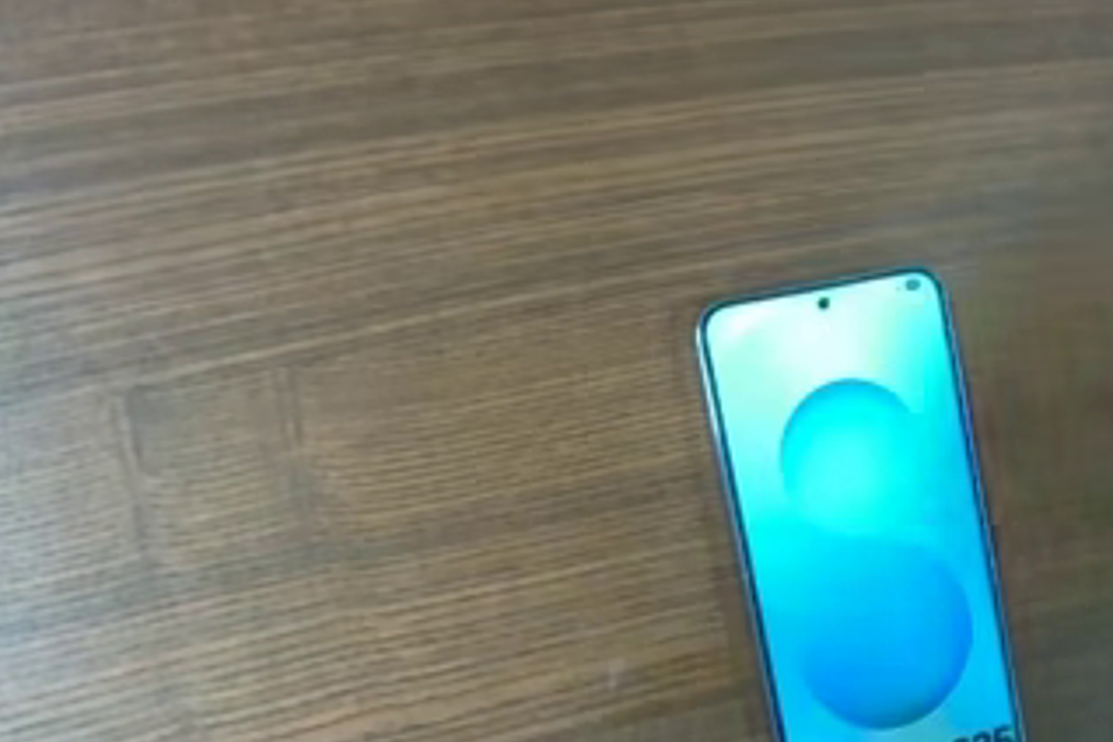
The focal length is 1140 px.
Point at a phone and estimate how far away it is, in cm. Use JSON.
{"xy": [827, 358], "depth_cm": 30.1}
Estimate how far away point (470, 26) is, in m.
0.284
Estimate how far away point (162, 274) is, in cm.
26.7
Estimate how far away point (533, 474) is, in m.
0.290
